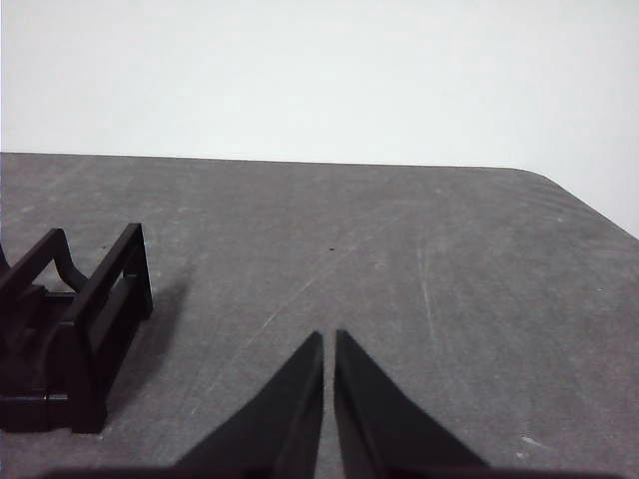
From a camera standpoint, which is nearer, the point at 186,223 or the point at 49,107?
the point at 186,223

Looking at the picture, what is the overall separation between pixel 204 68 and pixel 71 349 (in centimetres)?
54.1

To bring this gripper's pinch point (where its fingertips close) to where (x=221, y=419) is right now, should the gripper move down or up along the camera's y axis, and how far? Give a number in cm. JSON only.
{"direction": "down", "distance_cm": 8.0}

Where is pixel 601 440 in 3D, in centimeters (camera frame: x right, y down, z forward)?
(16.8, 12.4, 27.6)

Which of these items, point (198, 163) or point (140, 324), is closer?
point (140, 324)

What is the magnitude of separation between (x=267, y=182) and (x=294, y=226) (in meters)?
0.149

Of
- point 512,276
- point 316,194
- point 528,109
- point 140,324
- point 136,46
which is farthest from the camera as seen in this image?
point 528,109

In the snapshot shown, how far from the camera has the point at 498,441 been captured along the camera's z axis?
0.271m

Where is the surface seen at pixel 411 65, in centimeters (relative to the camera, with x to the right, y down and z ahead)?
(12.8, -26.3, 68.6)

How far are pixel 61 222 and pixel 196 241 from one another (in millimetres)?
154

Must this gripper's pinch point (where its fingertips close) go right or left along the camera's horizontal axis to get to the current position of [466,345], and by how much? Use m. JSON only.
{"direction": "right", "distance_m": 0.107}

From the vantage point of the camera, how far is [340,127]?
2.366ft

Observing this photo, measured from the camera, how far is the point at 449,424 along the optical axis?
0.921 feet

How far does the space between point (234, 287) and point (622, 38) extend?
0.685 metres

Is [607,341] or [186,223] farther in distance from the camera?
[186,223]

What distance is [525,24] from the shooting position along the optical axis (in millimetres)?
666

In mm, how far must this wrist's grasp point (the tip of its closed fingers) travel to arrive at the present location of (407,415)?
47

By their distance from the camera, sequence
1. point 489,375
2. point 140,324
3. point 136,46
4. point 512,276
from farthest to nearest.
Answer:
point 136,46 > point 512,276 > point 140,324 > point 489,375

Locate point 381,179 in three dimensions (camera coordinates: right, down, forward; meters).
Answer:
(0.083, -0.090, 0.687)

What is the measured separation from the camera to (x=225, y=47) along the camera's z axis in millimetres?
661

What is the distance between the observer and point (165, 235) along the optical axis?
1.575 ft

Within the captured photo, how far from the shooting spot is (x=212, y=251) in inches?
17.92

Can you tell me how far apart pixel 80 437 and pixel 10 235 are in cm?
29.6

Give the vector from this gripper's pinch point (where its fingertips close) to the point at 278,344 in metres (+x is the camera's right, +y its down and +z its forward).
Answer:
(-0.038, 0.050, 0.213)

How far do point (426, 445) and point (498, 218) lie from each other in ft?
1.818

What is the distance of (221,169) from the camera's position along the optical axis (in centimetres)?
68.2

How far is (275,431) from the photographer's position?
75 millimetres
